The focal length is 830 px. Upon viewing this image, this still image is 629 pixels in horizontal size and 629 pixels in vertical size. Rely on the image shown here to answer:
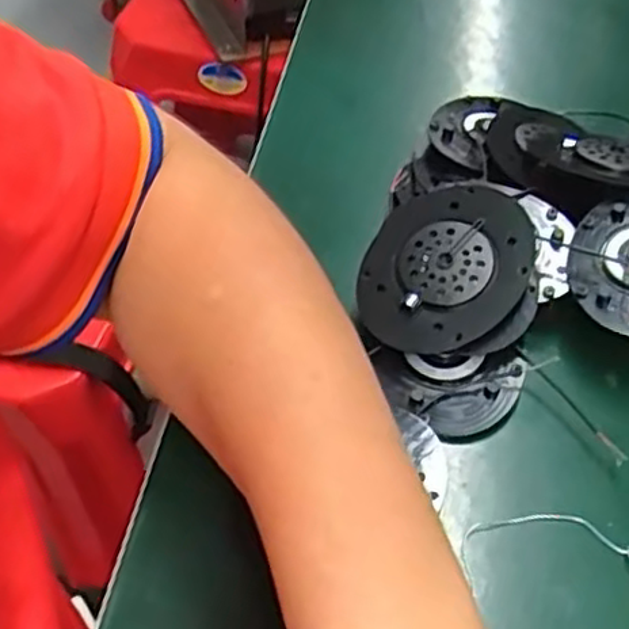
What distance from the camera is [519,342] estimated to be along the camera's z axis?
1.169 ft

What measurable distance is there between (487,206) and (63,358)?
1.487 ft

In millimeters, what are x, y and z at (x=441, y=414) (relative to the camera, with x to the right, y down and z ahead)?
(53, 42, 345)

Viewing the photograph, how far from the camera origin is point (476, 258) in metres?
0.356

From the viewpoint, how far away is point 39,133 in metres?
0.260

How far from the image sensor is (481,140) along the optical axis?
0.442m

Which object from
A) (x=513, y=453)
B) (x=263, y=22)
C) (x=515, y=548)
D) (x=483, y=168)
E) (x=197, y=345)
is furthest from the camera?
(x=263, y=22)

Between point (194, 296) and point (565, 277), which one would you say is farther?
point (565, 277)

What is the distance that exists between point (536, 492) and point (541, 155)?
0.181 m

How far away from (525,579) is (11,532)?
193 mm

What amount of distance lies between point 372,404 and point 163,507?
129mm

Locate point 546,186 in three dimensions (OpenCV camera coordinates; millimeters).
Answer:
(114, -63, 400)

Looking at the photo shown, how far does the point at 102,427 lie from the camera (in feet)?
2.414

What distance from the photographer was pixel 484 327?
34.6 centimetres

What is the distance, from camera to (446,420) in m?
0.343

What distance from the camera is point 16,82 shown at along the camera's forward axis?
265 millimetres

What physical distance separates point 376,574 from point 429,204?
218mm

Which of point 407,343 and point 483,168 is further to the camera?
point 483,168

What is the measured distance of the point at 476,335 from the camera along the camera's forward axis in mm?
347

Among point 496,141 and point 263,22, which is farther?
point 263,22

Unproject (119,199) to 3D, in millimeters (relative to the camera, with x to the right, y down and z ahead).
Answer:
(-62, -36, 275)

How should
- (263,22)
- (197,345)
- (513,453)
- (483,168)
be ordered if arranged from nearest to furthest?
(197,345) < (513,453) < (483,168) < (263,22)
